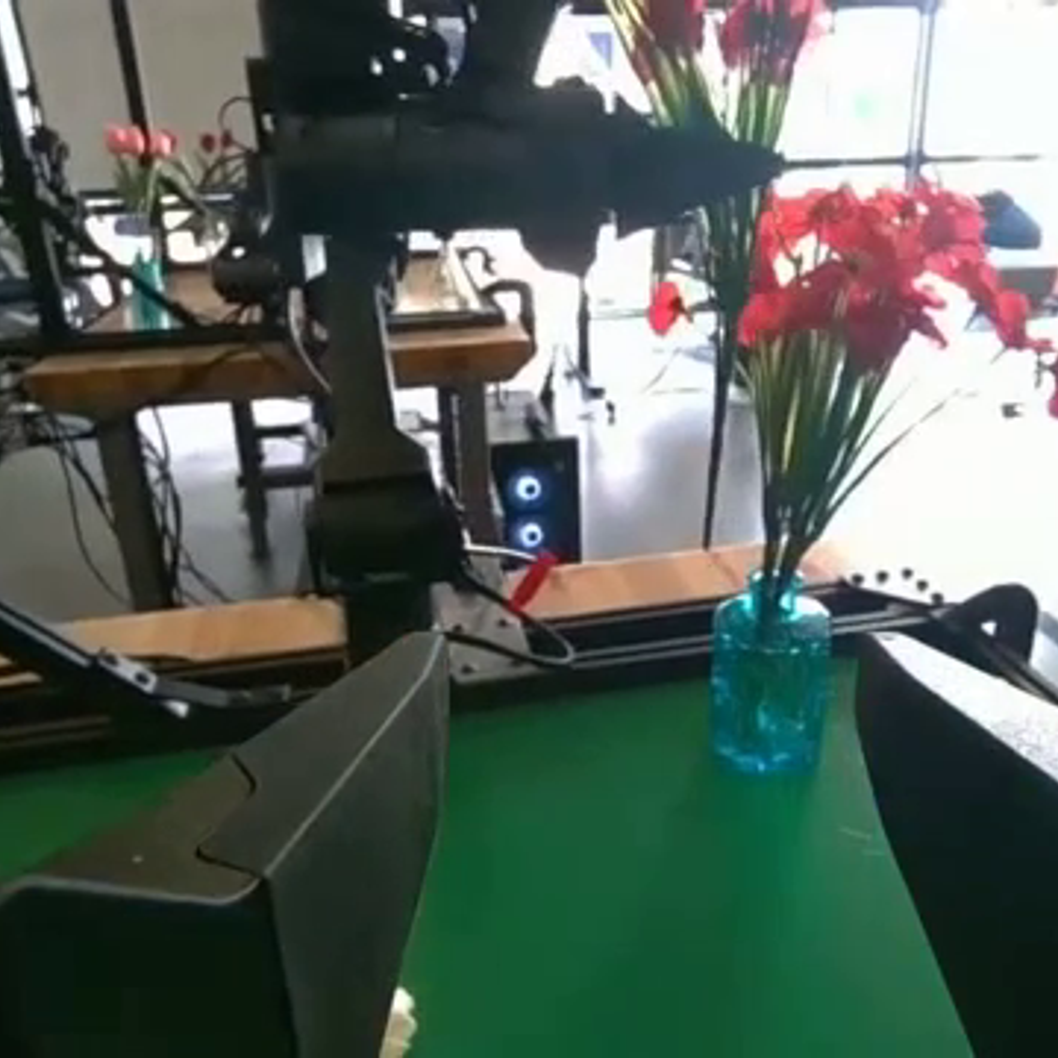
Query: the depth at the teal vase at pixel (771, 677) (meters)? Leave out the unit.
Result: 0.499
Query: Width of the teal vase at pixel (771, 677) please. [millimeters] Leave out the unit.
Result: 62
